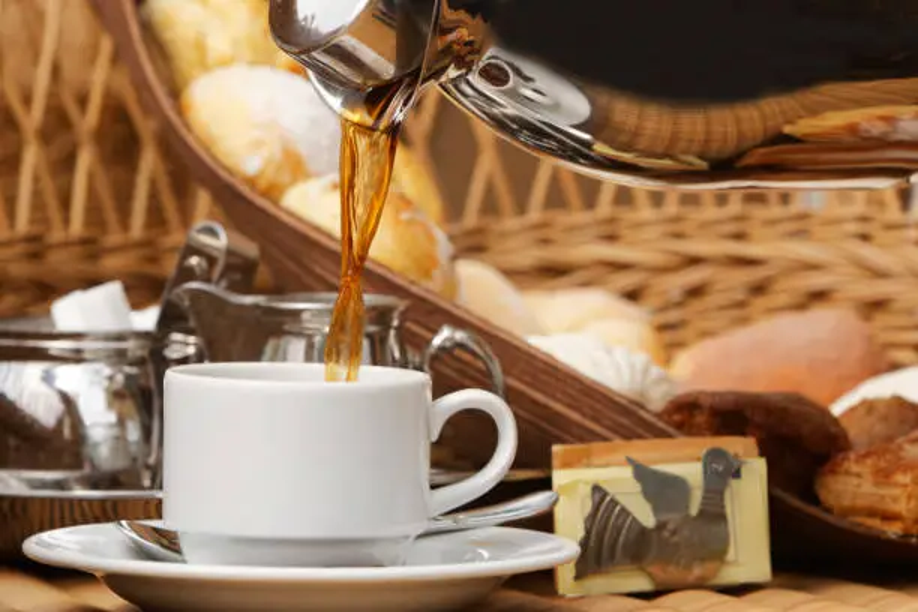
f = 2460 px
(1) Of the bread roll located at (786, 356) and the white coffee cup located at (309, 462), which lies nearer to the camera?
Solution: The white coffee cup.
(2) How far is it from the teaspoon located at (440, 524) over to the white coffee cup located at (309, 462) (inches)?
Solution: 3 inches.
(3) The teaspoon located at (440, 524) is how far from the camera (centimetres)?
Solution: 77 centimetres.
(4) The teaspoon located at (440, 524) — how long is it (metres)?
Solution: 0.13 metres.
